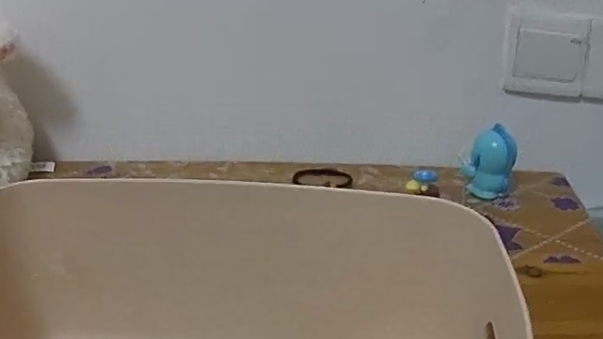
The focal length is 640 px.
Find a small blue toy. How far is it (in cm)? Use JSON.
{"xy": [489, 165], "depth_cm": 60.5}
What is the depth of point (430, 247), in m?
0.34
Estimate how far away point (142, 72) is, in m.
0.64
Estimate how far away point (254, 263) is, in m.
0.36
